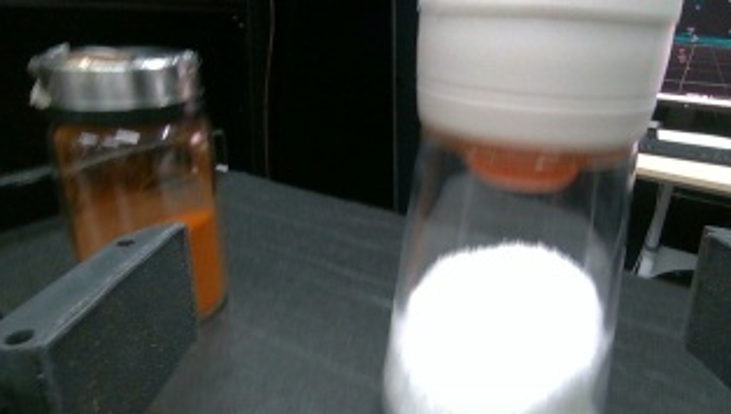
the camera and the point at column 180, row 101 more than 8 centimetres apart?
Yes.

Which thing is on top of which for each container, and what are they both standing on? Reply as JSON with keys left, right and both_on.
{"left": "silvery lid on top of the clear jar", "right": "white cap on top of the clear container", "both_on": "dark surface"}

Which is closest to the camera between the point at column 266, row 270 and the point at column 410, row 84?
The point at column 266, row 270.

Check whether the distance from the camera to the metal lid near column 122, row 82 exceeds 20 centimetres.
No.

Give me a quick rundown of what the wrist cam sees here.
Two clear containers stand on a dark surface: one with a silvery lid and orange contents on the left, and one with a white top and bright white contents closer to the camera. Dark gripper jaws show at the left and right edges. Behind them is a dark background, with a light-coloured desk and part of a screen at the right.

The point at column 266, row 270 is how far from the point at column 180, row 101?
11.0 centimetres.

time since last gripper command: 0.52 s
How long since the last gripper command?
0.52 s

